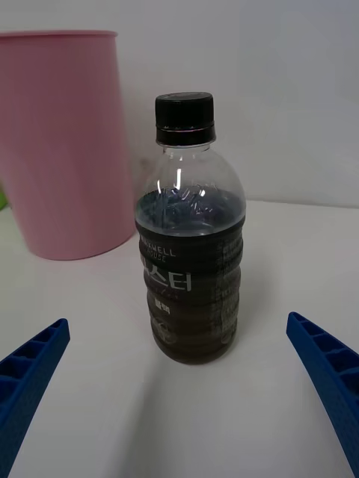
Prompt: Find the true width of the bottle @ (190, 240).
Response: Around 0.062 m.

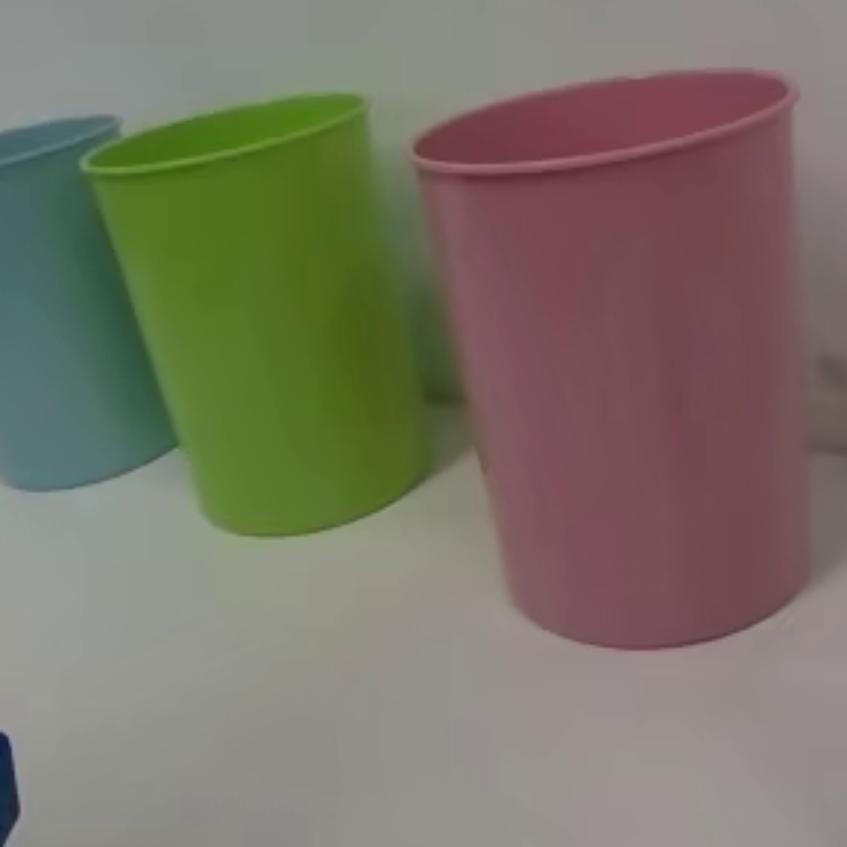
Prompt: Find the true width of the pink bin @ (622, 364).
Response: Around 0.144 m.

